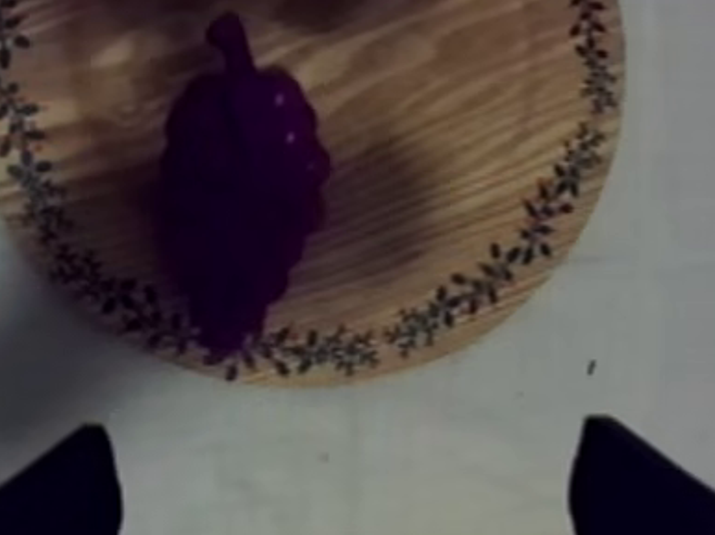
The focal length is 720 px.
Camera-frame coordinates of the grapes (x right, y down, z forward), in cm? (-4.7, -3.9, 25.3)
